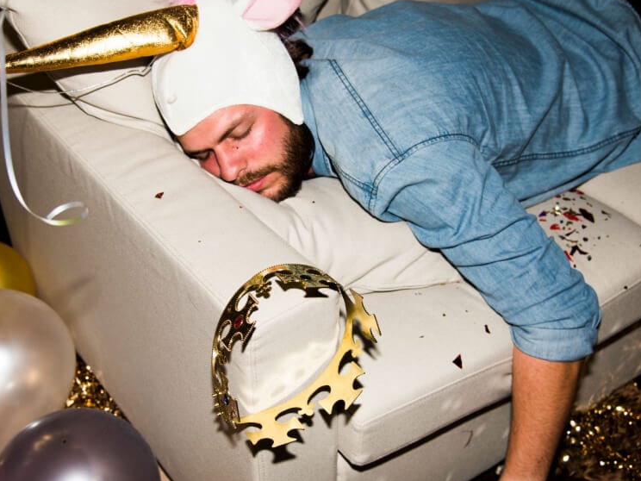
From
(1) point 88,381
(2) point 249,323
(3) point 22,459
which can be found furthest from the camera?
(1) point 88,381

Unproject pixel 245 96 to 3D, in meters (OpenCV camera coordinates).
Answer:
(-0.13, -0.25, 1.33)

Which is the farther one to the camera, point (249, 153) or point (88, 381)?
point (88, 381)

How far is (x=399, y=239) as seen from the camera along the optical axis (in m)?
1.42

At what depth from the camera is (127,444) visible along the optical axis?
1.31 metres

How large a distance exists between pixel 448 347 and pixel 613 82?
74 centimetres

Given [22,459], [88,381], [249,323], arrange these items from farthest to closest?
[88,381] → [22,459] → [249,323]

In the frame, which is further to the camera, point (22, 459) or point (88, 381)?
point (88, 381)

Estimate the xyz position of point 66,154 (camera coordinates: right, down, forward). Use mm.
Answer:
(-465, -157, 1353)

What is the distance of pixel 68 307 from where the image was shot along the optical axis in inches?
66.5

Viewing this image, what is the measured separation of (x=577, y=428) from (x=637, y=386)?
0.23 m

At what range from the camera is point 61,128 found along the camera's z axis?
1.37 metres

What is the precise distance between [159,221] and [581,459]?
1.13 m

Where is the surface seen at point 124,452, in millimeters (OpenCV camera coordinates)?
(-338, 367, 1288)

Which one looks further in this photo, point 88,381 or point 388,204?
point 88,381

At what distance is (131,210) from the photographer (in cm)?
123

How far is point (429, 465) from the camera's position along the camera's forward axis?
149 centimetres

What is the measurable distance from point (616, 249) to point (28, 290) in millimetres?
1297

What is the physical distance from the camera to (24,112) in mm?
1440

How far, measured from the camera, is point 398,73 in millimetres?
1343

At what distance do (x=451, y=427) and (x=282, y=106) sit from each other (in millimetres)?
681

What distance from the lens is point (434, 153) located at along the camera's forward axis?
127 cm

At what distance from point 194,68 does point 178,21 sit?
83 millimetres
